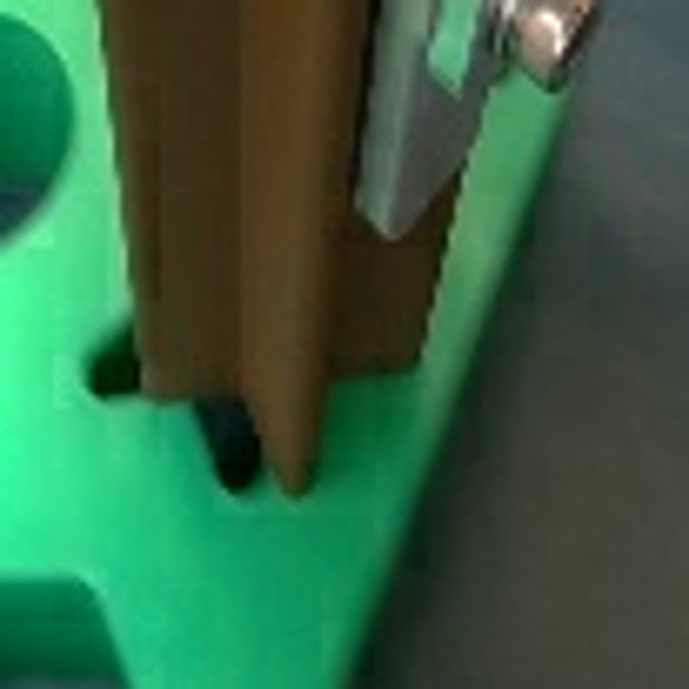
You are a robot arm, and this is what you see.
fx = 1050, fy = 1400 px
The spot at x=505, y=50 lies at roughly 11 centimetres from the camera.
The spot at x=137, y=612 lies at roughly 18 centimetres from the camera.
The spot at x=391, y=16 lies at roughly 11 centimetres from the camera.
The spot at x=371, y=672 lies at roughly 23 centimetres from the camera.
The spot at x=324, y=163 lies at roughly 12 centimetres from the camera.
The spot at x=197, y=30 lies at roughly 13 centimetres from the camera.
